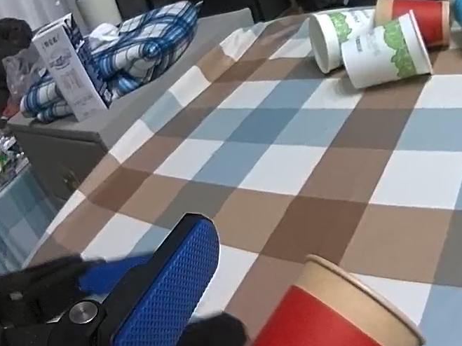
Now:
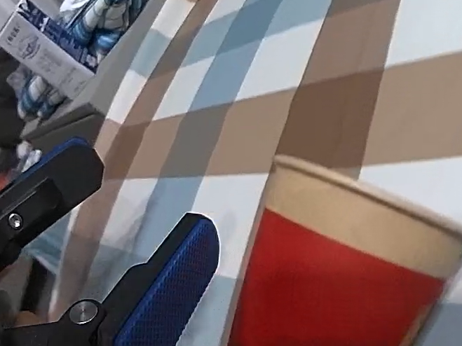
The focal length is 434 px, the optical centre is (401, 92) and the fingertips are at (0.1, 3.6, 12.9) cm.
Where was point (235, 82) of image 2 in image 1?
[240, 171]
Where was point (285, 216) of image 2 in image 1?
[309, 293]
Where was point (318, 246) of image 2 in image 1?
[329, 317]
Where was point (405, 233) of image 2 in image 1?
[385, 323]
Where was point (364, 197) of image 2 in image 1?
[362, 292]
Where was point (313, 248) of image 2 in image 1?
[325, 317]
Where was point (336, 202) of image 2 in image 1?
[340, 288]
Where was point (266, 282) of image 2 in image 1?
[287, 331]
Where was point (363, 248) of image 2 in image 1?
[358, 326]
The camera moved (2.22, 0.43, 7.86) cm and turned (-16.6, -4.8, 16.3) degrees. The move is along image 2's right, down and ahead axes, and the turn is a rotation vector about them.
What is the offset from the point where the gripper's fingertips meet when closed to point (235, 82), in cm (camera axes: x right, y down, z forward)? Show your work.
Match in image 1: (240, 171)
Lens distortion: noticeable, but triangulation still works here
Corrected for the turn = (240, 171) rotated by (16.6, 4.8, -16.3) degrees = (293, 80)
Disparity in x = 293 - 235 = 58 px
Pixels from centre = 293 - 401 = -108 px
Depth = (focal length * move right - pixels from centre * move ahead) / disparity = (434 * 2.22 - (-108) * 7.86) / 58 = (963.48 - (-848.88)) / 58 = 1812.36 / 58 = 31.2 cm
Right of the camera: about -12.6 cm
Down from the camera: about -0.8 cm
Offset = (right, down, depth) - fingertips = (-12.6, -0.8, 31.2) - (0.1, 3.6, 12.9) = (-12.7, -4.4, 18.3) cm
Would closing now pinch that exact spot? no
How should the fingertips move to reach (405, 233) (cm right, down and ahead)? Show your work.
Match in image 1: (385, 323)
Lens distortion: too large to triangulate
Estimated depth: about 11.6 cm
Right of the camera = (x - centre x) * depth / focal length = (405 - 401) * 11.6 / 434 = 0.1 cm
Down from the camera = (y - centre y) * depth / focal length = (233 - 92) * 11.6 / 434 = 3.8 cm
Offset = (right, down, depth) - fingertips = (0.1, 3.8, 11.6) - (0.1, 3.6, 12.9) = (0.0, 0.2, -1.3) cm
Would closing now pinch that exact spot? yes
